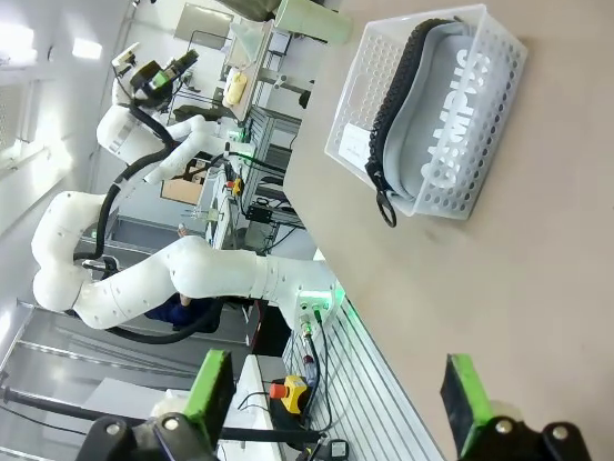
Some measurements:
Prompt: What's the distance between the surface at (308, 373) and the basket @ (494, 98), in mm?
Response: Approx. 848 mm.

Prompt: What's the distance between the surface at (373, 280) and the surface at (11, 190), in mm?
Response: Approx. 3856 mm.

Prompt: What's the distance between the surface at (386, 402) and the surface at (403, 27), in mm?
Response: Approx. 630 mm.

Prompt: What's the distance between the surface at (363, 351) and the surface at (402, 0), in mm?
Response: Approx. 705 mm.

Prompt: Which is nearest the camera out of the surface at (363, 351) and the basket @ (494, 98)?
Response: The basket @ (494, 98).

